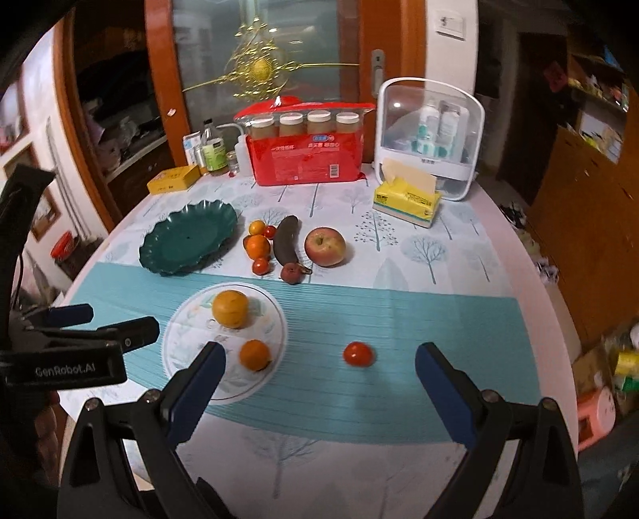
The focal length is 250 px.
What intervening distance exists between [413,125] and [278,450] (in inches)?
28.83

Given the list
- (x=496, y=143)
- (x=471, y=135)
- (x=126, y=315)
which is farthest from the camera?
(x=496, y=143)

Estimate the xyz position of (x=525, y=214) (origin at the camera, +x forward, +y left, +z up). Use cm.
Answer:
(171.7, -201.8, 59.3)

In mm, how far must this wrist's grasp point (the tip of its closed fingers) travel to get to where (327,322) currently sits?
218

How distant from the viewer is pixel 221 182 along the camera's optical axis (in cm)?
68.2

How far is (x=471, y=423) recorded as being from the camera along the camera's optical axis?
60mm

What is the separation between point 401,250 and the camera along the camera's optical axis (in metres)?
0.439

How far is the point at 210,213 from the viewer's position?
534 mm

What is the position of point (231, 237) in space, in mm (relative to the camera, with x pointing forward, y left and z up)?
(488, 188, 79)

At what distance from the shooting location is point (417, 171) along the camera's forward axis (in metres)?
0.492

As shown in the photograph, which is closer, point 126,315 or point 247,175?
point 126,315

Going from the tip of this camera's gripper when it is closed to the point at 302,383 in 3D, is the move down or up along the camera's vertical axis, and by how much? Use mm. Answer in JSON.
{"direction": "down", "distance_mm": 100}

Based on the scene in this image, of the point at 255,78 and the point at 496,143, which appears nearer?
the point at 255,78

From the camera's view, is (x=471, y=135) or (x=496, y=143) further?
(x=496, y=143)

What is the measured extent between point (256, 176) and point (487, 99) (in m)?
3.028

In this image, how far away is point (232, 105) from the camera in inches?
25.37

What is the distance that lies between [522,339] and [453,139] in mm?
492

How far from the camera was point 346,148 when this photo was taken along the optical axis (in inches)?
21.39

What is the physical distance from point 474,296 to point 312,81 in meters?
0.735

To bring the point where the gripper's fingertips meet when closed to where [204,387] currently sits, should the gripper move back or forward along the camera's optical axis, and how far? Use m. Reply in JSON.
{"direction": "back", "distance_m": 0.039}

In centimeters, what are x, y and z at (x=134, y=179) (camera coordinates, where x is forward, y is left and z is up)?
(122.0, 127.3, 65.1)

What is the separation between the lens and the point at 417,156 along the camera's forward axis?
48.8 centimetres

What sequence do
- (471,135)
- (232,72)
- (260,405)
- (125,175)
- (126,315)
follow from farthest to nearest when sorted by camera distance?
(125,175) > (232,72) > (471,135) > (126,315) > (260,405)

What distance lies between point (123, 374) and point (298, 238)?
1.348 ft

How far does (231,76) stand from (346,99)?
38.8 cm

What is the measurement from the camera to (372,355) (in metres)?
0.287

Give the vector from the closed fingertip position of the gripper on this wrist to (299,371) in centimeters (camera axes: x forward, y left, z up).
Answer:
(16.7, 2.8, -8.8)
